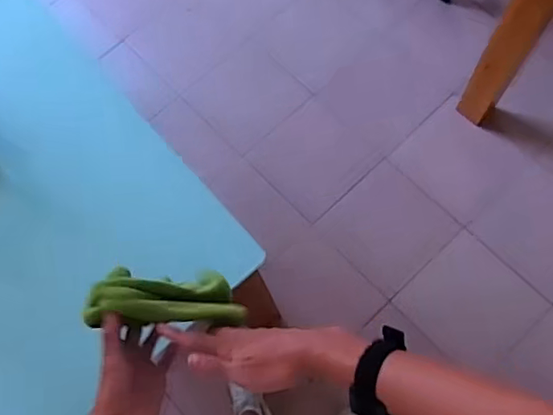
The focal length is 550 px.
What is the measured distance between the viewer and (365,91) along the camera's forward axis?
6.201 feet

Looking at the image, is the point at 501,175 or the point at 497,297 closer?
the point at 497,297

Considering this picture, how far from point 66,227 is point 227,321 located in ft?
2.320

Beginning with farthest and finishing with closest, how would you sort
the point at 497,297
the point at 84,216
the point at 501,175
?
the point at 501,175 → the point at 497,297 → the point at 84,216

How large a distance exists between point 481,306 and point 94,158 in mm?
1149

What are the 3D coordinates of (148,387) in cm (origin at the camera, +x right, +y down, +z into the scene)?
(-14.5, 20.4, 62.0)

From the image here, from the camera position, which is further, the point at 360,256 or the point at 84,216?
the point at 360,256

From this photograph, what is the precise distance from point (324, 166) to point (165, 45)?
71.1 cm

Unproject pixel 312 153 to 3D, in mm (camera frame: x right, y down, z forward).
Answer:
(116, -175, 1767)

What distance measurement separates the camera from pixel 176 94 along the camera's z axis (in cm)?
178.7

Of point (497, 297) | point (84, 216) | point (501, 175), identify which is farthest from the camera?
point (501, 175)

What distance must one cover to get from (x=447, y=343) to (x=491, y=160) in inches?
23.54

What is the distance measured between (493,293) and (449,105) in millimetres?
623

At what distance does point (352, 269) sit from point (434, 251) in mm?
253

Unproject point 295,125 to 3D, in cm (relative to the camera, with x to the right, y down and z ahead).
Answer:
(6.3, -27.2, 182.6)

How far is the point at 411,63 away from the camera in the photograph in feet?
6.131

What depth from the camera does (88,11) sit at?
6.370ft

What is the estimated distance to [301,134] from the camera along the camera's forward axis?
5.936 feet

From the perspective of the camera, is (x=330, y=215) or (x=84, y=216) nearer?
(x=84, y=216)

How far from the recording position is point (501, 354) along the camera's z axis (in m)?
1.543

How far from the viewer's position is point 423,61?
184.9 centimetres

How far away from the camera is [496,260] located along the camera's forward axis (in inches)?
62.41

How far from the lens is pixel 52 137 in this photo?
1.463 meters
